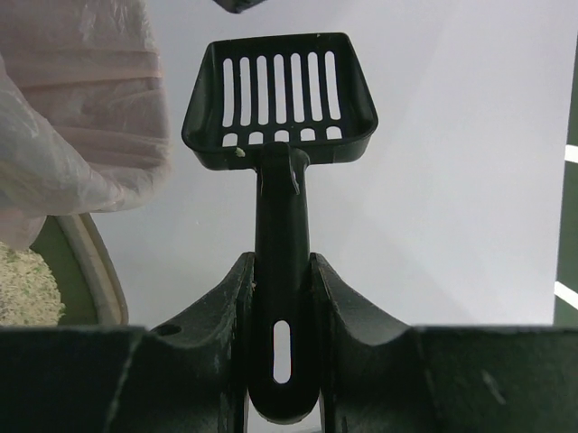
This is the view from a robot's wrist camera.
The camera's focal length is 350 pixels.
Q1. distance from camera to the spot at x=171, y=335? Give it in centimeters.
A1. 7.1 centimeters

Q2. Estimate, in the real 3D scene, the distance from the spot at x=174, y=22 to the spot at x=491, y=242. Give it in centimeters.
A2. 72.5 centimeters

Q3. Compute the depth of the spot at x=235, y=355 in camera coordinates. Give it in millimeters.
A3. 84 millimeters

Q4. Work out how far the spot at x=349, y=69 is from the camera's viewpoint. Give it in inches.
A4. 8.7 inches

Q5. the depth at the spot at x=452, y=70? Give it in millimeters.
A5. 616 millimeters

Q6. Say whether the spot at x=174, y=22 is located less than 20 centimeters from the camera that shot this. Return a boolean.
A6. false

